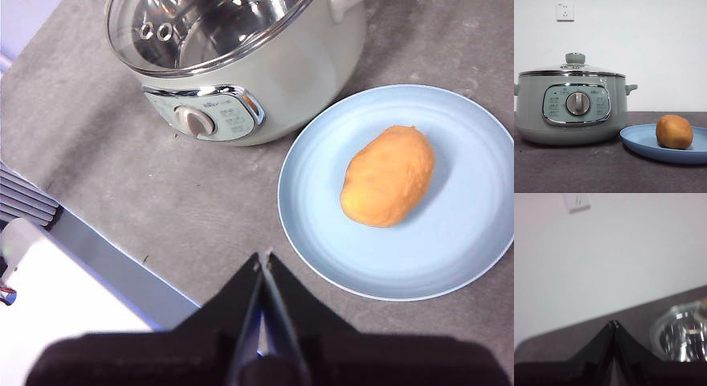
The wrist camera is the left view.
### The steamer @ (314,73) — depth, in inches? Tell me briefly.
The steamer @ (314,73) sits 12.8 in from the camera.

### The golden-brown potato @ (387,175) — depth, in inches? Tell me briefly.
The golden-brown potato @ (387,175) sits 11.0 in from the camera.

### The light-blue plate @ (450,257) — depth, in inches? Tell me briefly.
The light-blue plate @ (450,257) sits 11.4 in from the camera.

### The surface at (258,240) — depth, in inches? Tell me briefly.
The surface at (258,240) sits 14.3 in from the camera.

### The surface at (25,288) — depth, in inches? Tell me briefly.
The surface at (25,288) sits 17.7 in from the camera.

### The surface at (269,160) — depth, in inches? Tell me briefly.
The surface at (269,160) sits 15.6 in from the camera.

